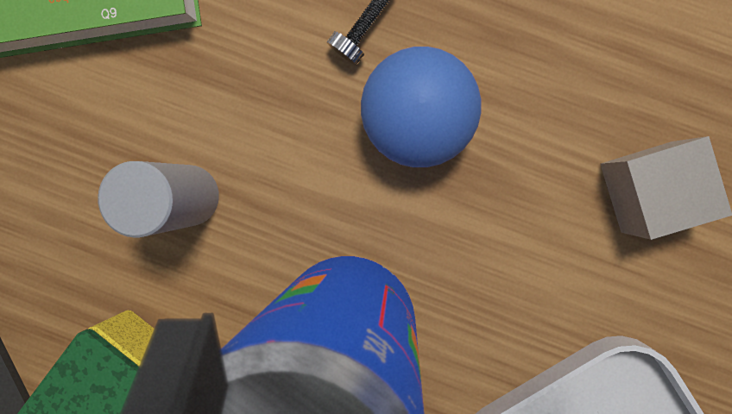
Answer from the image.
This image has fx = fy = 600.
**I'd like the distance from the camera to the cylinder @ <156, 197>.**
about 19.2 cm

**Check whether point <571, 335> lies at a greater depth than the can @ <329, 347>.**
yes

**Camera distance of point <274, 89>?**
about 23.8 cm

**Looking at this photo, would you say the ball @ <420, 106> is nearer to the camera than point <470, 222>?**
yes

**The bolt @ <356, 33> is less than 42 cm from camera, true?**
yes

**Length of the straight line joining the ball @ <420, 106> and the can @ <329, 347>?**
about 10.4 cm

